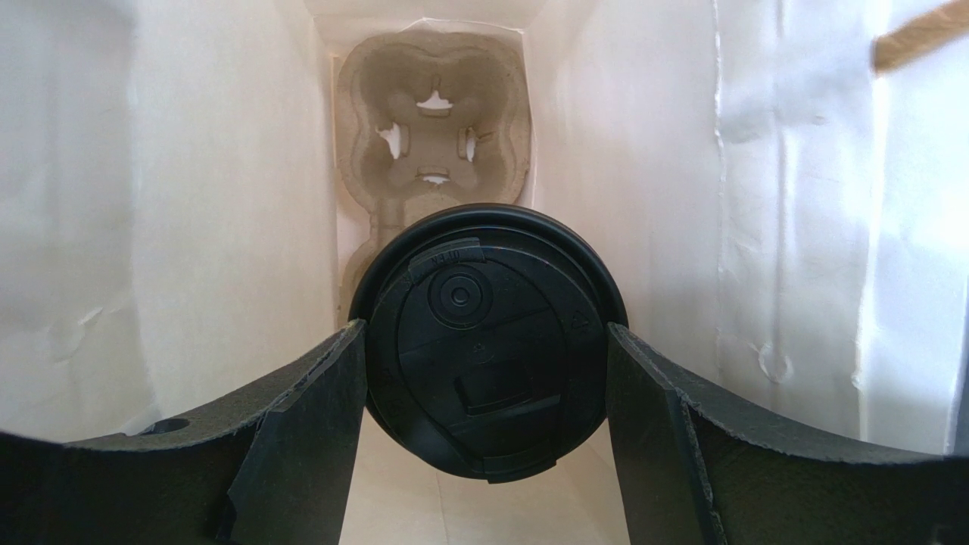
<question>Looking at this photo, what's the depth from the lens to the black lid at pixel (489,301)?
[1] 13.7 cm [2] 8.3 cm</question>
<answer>[1]</answer>
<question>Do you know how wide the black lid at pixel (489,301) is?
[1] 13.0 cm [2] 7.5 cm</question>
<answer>[2]</answer>
